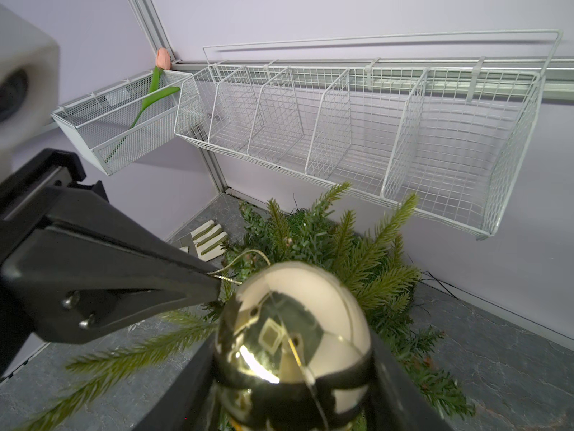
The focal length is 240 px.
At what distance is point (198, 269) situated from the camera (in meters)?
0.113

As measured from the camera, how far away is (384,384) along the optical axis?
2.52 inches

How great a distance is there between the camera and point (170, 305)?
4.56 inches

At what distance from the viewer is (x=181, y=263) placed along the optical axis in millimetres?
110

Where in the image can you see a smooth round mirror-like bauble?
(292,328)

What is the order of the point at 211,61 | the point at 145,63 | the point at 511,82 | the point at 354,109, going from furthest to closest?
the point at 145,63 → the point at 211,61 → the point at 354,109 → the point at 511,82

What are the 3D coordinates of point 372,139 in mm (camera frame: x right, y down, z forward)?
(149, -124, 414)

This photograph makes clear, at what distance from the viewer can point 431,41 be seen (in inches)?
11.23

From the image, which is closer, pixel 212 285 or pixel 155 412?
pixel 155 412

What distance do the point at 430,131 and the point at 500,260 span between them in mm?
247

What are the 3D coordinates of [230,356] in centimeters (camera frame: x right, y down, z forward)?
(-1.6, 3.7, 7.0)

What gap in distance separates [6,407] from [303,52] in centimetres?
85.9

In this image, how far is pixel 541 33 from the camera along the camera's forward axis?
0.749 ft

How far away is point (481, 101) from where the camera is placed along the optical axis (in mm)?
282

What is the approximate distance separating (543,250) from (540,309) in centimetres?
12.3

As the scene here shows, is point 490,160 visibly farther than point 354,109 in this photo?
No

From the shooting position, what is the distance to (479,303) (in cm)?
47.2

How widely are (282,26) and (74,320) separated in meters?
0.452
